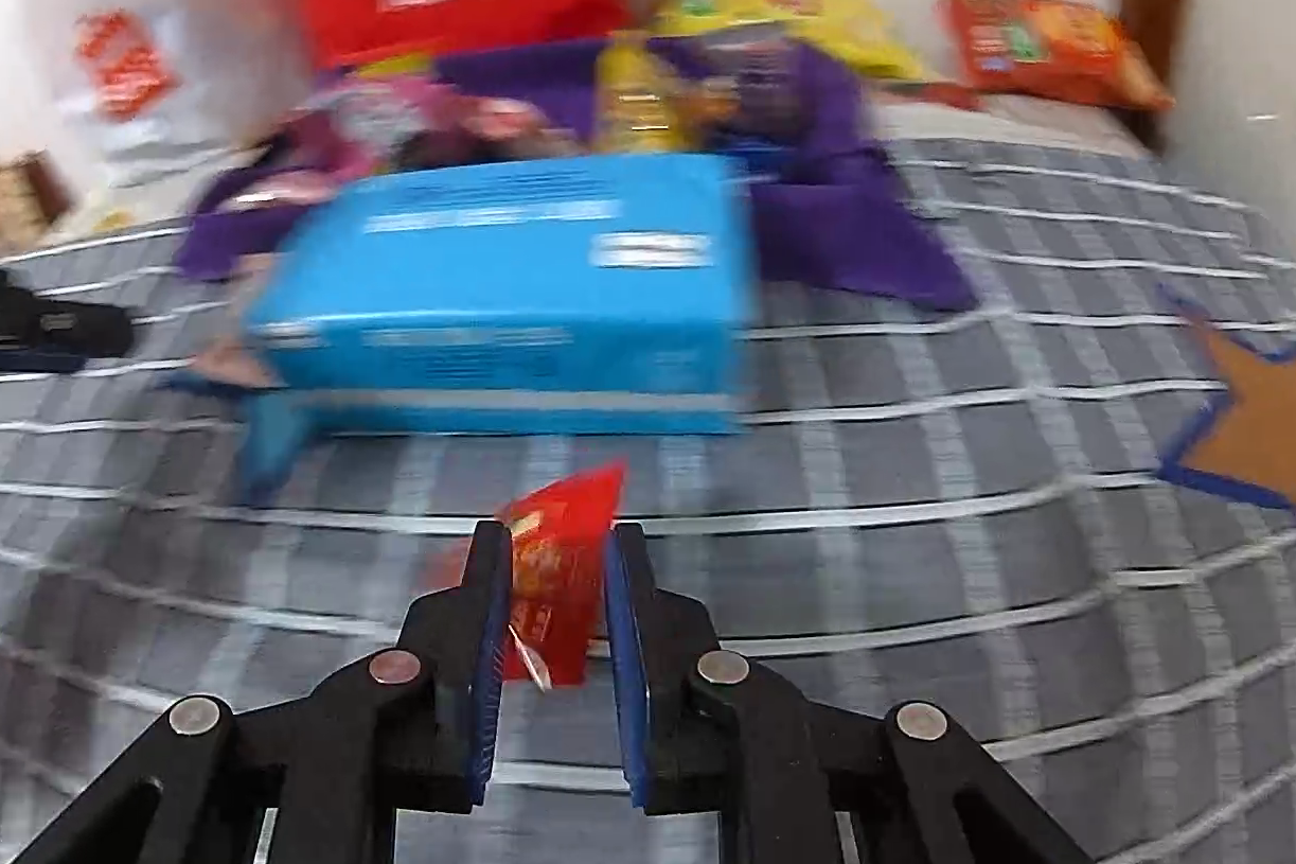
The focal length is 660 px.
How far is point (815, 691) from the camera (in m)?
0.14
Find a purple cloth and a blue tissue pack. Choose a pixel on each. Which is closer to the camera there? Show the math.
Purple cloth: at (830, 226), depth ≈ 22.8 cm
Blue tissue pack: at (571, 293), depth ≈ 17.6 cm
Depths: 17.6 < 22.8
Answer: blue tissue pack
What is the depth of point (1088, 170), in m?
0.27
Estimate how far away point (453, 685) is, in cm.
7.7
